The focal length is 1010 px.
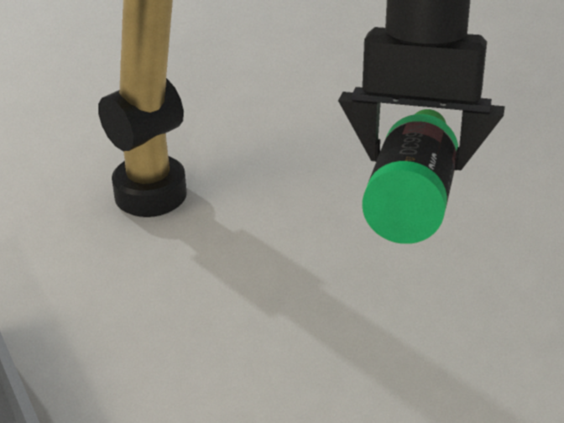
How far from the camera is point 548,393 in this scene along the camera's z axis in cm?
86.1

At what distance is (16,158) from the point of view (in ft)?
3.833

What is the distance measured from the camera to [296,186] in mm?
1112

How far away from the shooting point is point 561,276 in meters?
0.983

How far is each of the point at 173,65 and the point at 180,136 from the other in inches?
7.06

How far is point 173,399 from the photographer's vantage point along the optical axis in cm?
86.2

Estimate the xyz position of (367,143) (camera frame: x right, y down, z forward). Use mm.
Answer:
(64, -51, 755)

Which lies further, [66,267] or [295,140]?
[295,140]

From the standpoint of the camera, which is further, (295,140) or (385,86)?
(295,140)

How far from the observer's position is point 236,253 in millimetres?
1020

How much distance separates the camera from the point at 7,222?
106.8cm

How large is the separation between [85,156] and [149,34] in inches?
10.79

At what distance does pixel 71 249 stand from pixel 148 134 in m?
0.143

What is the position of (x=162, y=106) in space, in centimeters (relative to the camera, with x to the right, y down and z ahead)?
(-12.1, -10.6, 101.6)

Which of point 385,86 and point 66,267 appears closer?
point 385,86

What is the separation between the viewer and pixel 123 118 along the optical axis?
99.9 cm

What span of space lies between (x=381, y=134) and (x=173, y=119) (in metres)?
0.281
